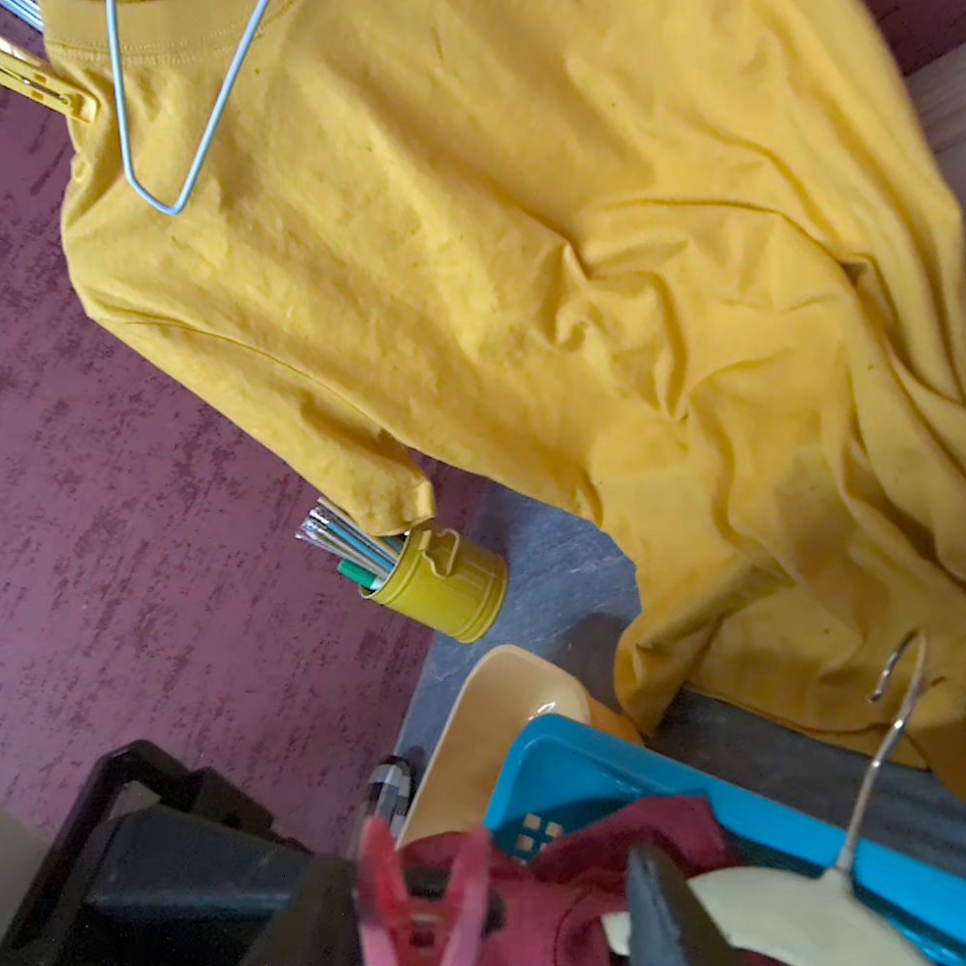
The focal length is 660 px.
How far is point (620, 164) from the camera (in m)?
0.37
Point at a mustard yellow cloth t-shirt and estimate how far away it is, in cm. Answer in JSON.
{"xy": [566, 233], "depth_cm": 38.5}
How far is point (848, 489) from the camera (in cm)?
30.7
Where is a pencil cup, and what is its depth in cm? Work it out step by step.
Position in the image: (448, 580)
Endpoints: (400, 558), (500, 608)
Apparent span = √((500 − 400)² + (608 − 558)²) = 112 px
Real span ≈ 11.0 cm
Depth = focal length × real span / apparent span = 660 × 11.0 / 112 = 64.8 cm
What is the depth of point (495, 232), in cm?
36.7
